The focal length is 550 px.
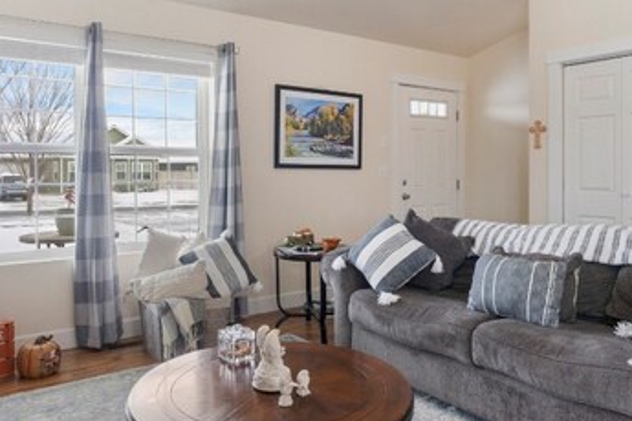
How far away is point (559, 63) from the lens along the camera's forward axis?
4270mm

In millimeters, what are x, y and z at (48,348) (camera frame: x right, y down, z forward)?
(-1466, 752, 3053)

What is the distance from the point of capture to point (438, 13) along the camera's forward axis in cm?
458

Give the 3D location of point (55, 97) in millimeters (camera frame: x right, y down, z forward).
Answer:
(-1657, -721, 3474)

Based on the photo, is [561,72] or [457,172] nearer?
[561,72]

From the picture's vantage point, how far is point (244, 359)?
1987mm

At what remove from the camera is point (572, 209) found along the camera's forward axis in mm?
4297

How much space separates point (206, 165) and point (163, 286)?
1.15 metres

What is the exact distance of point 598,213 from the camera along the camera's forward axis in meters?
4.16

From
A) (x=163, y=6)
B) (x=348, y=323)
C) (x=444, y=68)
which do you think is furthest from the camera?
(x=444, y=68)

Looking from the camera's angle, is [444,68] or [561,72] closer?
[561,72]

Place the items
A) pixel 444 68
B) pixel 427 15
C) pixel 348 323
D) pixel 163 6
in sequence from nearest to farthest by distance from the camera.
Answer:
pixel 348 323 → pixel 163 6 → pixel 427 15 → pixel 444 68

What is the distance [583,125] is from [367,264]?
7.50ft

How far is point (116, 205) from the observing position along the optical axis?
376 cm

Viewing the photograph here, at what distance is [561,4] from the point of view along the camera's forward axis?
4.23 metres

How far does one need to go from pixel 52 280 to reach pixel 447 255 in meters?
2.42

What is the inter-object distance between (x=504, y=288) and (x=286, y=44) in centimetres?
277

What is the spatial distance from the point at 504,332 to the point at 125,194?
263 centimetres

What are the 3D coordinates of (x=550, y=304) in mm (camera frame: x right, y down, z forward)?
(993, 395, 2390)

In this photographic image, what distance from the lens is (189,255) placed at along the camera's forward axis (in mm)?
3479

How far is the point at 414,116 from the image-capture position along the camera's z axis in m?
5.31

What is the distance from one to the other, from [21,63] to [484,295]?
2.99 m
